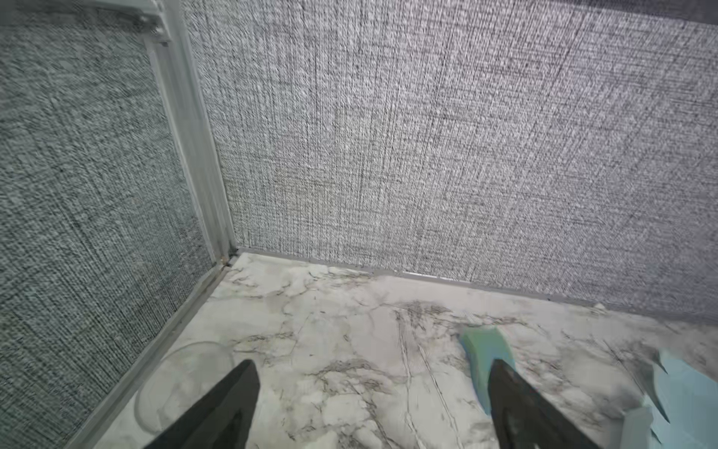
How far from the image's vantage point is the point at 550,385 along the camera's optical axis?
382 millimetres

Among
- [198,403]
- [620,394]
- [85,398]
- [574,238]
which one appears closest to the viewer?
[198,403]

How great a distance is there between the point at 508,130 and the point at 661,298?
51.4 centimetres

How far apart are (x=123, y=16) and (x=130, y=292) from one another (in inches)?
13.51

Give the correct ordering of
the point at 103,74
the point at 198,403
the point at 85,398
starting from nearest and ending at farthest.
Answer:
the point at 198,403 < the point at 103,74 < the point at 85,398

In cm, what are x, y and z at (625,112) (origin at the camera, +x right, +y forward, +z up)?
(38.4, 37.8, 16.8)

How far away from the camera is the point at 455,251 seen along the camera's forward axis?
0.534 meters

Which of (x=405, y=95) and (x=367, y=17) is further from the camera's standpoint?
(x=405, y=95)

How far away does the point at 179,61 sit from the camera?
1.212 ft

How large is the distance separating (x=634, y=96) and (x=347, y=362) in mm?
557

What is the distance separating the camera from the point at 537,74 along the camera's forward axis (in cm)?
36.3

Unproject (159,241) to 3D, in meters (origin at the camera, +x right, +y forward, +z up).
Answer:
(-0.344, 0.409, -0.016)

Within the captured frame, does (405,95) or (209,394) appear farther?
(405,95)

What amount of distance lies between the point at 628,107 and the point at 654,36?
81 mm

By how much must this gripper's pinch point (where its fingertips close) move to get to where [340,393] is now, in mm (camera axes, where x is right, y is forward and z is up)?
(-39, 247, -156)

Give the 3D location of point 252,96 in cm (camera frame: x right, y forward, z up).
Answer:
(-19.0, 40.7, 20.4)

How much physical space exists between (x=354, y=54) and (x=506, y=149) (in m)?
0.282

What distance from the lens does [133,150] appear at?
0.349 metres

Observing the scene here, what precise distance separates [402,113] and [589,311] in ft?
1.718

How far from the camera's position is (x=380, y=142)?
0.432m

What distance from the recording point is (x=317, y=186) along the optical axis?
48.6 cm

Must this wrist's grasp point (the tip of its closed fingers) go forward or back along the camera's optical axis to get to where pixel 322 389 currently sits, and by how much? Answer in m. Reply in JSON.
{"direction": "forward", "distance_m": 0.248}

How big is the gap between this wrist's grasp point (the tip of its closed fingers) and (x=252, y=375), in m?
0.042

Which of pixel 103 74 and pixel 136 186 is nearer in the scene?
pixel 103 74

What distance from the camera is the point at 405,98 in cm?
39.3

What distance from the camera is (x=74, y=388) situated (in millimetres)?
311

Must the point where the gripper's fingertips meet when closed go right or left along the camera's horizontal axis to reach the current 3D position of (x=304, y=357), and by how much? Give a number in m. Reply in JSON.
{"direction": "left", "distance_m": 0.097}
